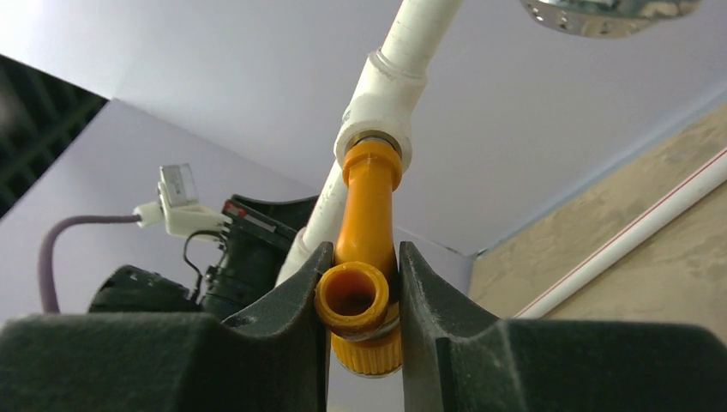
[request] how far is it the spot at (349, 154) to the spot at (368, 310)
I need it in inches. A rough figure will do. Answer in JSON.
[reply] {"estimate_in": 3}
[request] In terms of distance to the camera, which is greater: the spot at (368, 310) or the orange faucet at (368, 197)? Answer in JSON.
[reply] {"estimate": "orange faucet at (368, 197)"}
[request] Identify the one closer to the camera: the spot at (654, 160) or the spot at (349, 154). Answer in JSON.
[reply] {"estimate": "spot at (349, 154)"}
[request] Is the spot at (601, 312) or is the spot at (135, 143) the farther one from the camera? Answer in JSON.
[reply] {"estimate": "spot at (135, 143)"}
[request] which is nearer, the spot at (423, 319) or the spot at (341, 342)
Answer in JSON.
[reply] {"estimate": "spot at (423, 319)"}
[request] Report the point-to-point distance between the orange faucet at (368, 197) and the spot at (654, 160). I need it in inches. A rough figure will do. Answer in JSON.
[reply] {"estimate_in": 21}
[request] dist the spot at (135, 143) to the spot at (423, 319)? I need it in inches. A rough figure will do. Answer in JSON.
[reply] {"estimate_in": 35}
